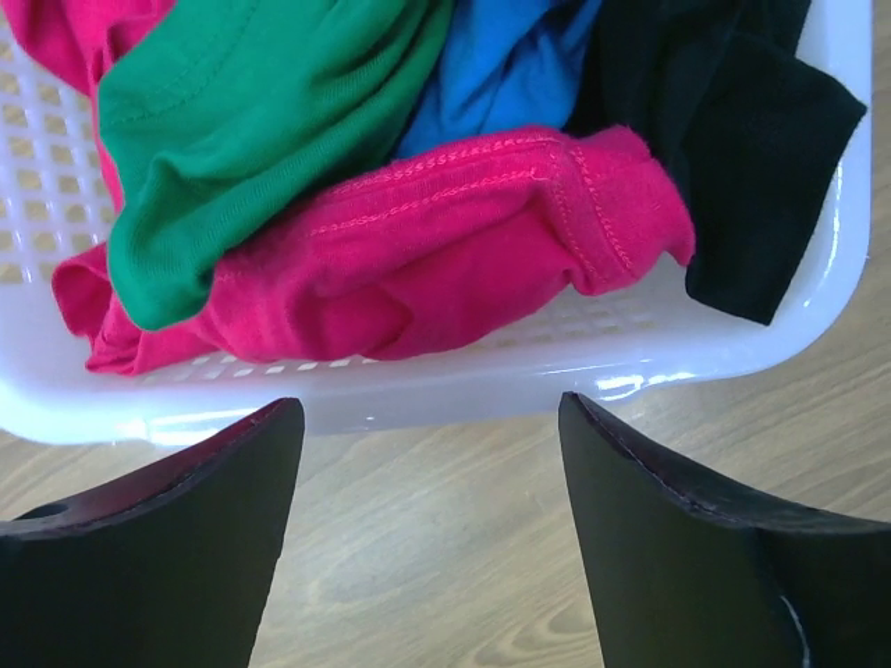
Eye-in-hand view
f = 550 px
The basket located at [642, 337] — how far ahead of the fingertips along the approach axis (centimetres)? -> 1.4 cm
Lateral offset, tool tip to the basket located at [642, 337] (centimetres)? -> 5.8 cm right
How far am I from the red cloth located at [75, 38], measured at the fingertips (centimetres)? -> 15.8 cm
